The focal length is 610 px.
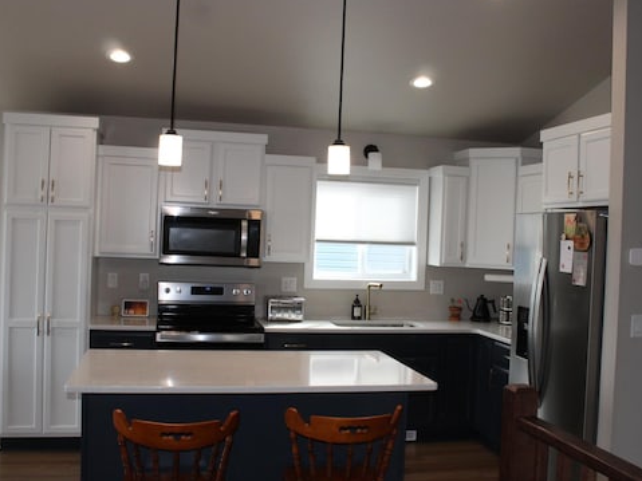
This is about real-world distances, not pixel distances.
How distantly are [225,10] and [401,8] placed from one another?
3.36 feet

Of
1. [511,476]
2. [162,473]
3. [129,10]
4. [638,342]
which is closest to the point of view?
[511,476]

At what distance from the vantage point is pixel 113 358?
292 centimetres

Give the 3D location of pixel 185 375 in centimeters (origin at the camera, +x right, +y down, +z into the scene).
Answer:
(-58, 58, 261)

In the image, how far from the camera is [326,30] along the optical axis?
3.74 m

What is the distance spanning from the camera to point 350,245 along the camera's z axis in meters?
5.15

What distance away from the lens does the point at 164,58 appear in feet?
13.2

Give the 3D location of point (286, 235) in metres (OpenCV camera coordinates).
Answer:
(-0.27, -0.04, 4.73)

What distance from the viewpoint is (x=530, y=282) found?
372 centimetres

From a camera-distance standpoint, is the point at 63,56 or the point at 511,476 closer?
the point at 511,476

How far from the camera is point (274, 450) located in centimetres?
265

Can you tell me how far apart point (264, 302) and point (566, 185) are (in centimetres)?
248

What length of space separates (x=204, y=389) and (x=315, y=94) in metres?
2.70

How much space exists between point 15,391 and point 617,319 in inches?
150

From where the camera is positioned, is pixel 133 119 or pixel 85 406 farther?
pixel 133 119

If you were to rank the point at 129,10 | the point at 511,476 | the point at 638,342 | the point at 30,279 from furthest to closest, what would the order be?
the point at 30,279
the point at 129,10
the point at 638,342
the point at 511,476

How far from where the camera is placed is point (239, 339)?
424 cm

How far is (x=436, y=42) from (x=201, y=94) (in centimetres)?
173

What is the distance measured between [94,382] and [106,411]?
168 millimetres

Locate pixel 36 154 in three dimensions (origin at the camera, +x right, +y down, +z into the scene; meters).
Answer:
(-1.97, -0.59, 4.23)

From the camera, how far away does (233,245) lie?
179 inches

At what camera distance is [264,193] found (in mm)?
4683

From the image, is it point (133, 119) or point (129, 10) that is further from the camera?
point (133, 119)
